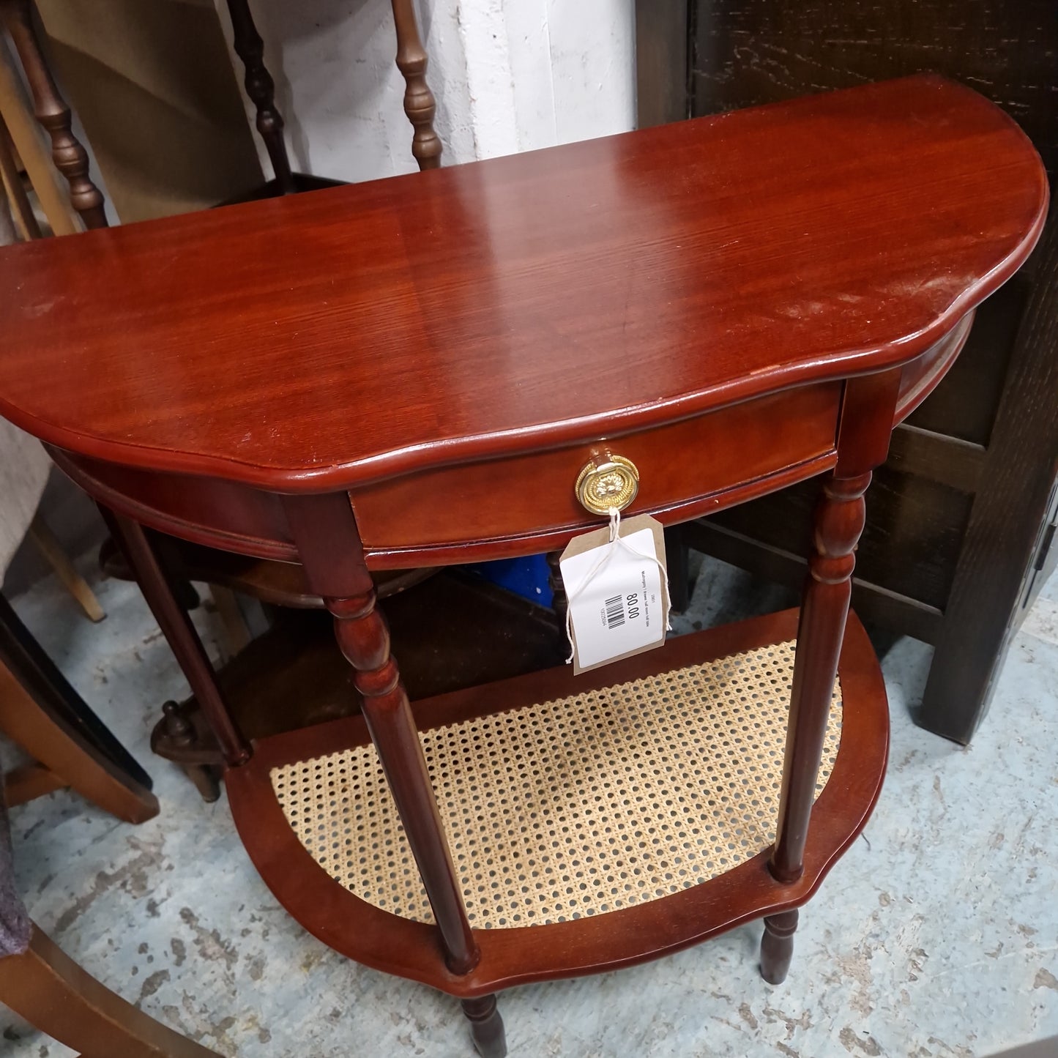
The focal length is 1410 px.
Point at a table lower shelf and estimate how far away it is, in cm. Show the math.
Pixel: (570, 806)
Edge pixels: (258, 870), (882, 743)
Size in pixels = √((882 − 258)² + (870 − 743)²) = 637 px
Real size ≈ 60.6 cm
Depth = focal length × real size ÷ size in pixels = 1410 × 60.6 ÷ 637 = 134.1 cm
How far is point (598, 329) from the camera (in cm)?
92.6
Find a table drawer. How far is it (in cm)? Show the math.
Pixel: (553, 476)
Edge pixels: (359, 527), (832, 425)
Size in pixels = √((832 − 359)² + (527 − 425)²) = 484 px
Real size ≈ 31.3 cm
Depth = focal length × real size ÷ size in pixels = 1410 × 31.3 ÷ 484 = 91.2 cm
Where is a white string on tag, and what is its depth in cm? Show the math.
Pixel: (602, 564)
Edge pixels: (566, 663), (632, 546)
Size in pixels = √((632 − 566)² + (663 − 546)²) = 134 px
Real size ≈ 9.0 cm
Depth = focal length × real size ÷ size in pixels = 1410 × 9.0 ÷ 134 = 94.7 cm
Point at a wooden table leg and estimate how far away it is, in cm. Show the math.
Pixel: (824, 634)
Edge pixels: (765, 977), (870, 375)
Size in pixels = √((870 − 765)² + (977 − 375)²) = 611 px
Real size ≈ 44.1 cm
Depth = focal length × real size ÷ size in pixels = 1410 × 44.1 ÷ 611 = 101.8 cm
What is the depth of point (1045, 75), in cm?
114.3
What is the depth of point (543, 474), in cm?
89.4
